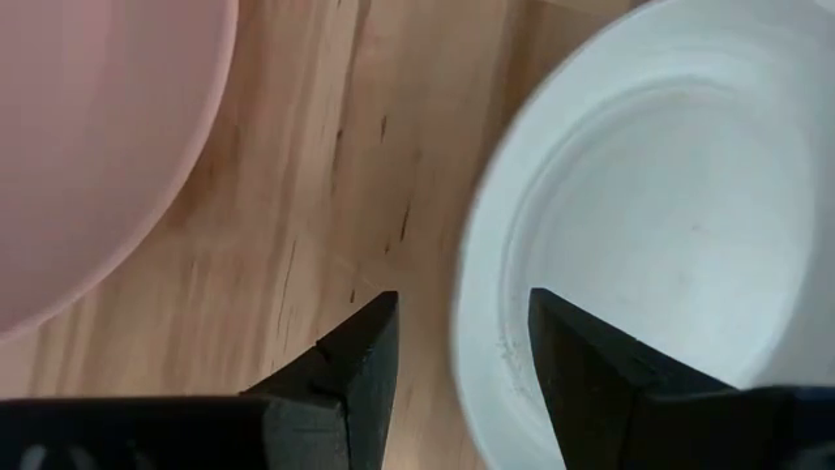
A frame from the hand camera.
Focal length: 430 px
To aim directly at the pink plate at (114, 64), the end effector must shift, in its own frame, up.
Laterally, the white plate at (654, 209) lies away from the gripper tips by 0.069 metres right.
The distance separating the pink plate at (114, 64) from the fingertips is 0.105 metres.
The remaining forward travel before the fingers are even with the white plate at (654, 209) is 0.044 metres.
